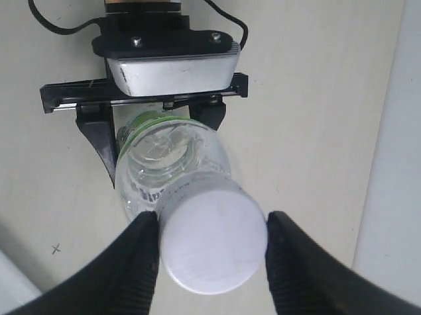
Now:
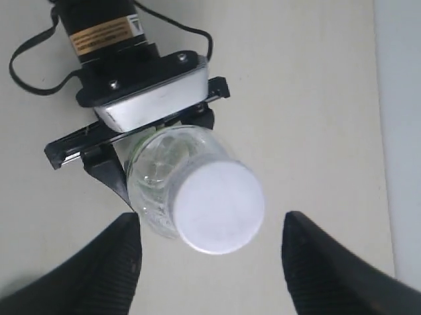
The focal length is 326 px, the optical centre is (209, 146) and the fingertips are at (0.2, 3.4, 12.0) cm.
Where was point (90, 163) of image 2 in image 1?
[83, 119]
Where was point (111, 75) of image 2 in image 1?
[135, 33]
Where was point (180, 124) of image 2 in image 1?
[188, 112]
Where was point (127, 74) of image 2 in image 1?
[153, 36]
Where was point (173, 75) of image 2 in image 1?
[201, 52]
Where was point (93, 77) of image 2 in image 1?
[115, 29]
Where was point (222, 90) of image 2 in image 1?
[241, 88]
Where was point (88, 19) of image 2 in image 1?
out of view
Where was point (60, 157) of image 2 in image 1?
[55, 102]
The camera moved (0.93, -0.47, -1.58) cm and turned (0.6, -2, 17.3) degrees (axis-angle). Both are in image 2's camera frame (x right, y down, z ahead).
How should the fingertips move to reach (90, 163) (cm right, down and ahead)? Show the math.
Same point in image 1: (83, 119)
Lens distortion: small
Corrected for the turn = (83, 119) rotated by (-0.6, 2, -17.3) degrees = (94, 159)
Disparity in x = 94 − 90 = 4 px, too small to triangulate
Depth ≈ 26.5 cm
Right of the camera = (x − centre x) × depth ÷ focal length = (90 − 209) × 26.5 ÷ 326 = -9.7 cm
Down from the camera = (y − centre y) × depth ÷ focal length = (163 − 146) × 26.5 ÷ 326 = 1.4 cm
From the fingertips = (right, down, depth) − fingertips = (-9.7, 1.4, 26.5) − (0.2, 3.4, 12.0) = (-9.9, -2.0, 14.5) cm
Would closing now pinch that exact spot? no
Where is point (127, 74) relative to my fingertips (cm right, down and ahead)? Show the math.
Same point in image 1: (153, 36)
Lens distortion: small
Corrected for the turn = (153, 36) rotated by (-0.6, 2, -17.3) degrees = (135, 60)
Disparity in y = 60 − 74 = -14 px
Pixels from centre = 60 − 146 = -86 px
Depth = (focal length × move down − pixels from centre × move ahead) ÷ disparity = (326 × (-0.47) − (-86) × (-1.58)) ÷ (-14) = (-153.22 − 135.88) ÷ (-14) = -289.1 ÷ (-14) = 20.7 cm
Right of the camera = (x − centre x) × depth ÷ focal length = (127 − 209) × 20.7 ÷ 326 = -5.2 cm
Down from the camera = (y − centre y) × depth ÷ focal length = (74 − 146) × 20.7 ÷ 326 = -4.6 cm
From the fingertips = (right, down, depth) − fingertips = (-5.2, -4.6, 20.7) − (0.2, 3.4, 12.0) = (-5.4, -8.0, 8.7) cm
Would closing now pinch that exact spot? no
